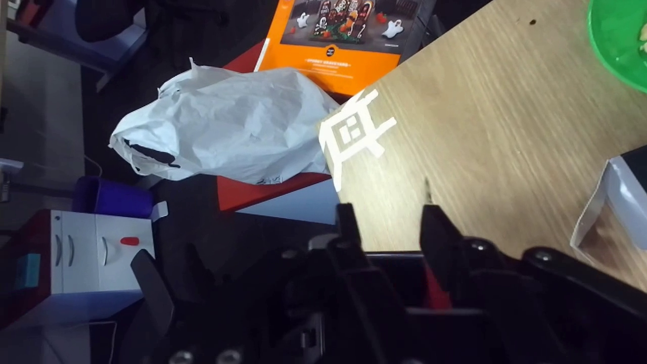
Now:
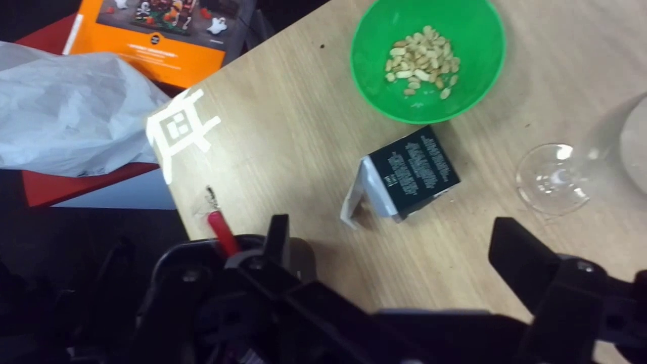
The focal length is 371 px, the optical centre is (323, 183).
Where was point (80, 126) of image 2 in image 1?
[261, 134]
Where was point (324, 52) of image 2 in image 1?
[536, 29]
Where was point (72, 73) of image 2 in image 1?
[258, 86]
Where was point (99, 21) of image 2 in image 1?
[282, 42]
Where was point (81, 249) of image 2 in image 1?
[256, 254]
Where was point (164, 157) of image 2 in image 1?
[335, 163]
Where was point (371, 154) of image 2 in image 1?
[624, 156]
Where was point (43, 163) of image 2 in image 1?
[230, 168]
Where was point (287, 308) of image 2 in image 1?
on the gripper
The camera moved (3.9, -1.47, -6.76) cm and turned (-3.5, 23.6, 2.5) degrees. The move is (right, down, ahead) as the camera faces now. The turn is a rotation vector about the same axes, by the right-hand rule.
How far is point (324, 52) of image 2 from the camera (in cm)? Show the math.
Match in image 1: (536, 29)
Lens distortion: small
Without the rotation = (536, 29) rotated by (3.5, -23.6, -2.5) degrees = (360, 18)
Parallax in x = 360 − 324 = 36 px
Pixels from centre = 360 − 323 = 37 px
Depth = (focal length × move right − pixels from centre × move ahead) ÷ parallax = (371 × 3.9 − 37 × (-6.76)) ÷ 36 = (1446.9 − (-250.12)) ÷ 36 = 1697.02 ÷ 36 = 47.1 cm
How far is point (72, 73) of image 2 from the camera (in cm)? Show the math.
Match in image 1: (258, 86)
Lens distortion: small
Without the rotation = (258, 86) rotated by (3.5, -23.6, -2.5) degrees = (67, 48)
Parallax in y = 48 − 73 = -25 px
Pixels from centre = 48 − 183 = -135 px
Depth = (focal length × move down − pixels from centre × move ahead) ÷ parallax = (371 × (-1.47) − (-135) × (-6.76)) ÷ (-25) = (-545.37 − 912.6) ÷ (-25) = -1457.97 ÷ (-25) = 58.3 cm
